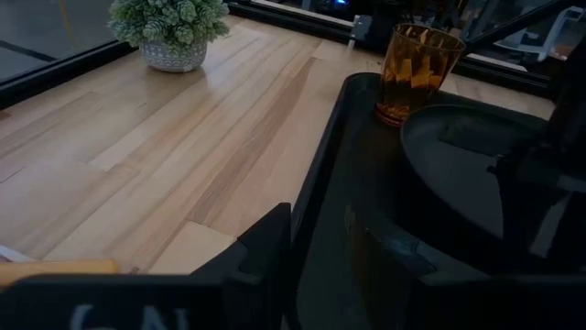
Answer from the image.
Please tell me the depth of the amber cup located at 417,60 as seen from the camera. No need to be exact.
34 cm
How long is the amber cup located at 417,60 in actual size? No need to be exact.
13 cm
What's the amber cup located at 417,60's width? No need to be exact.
7 cm
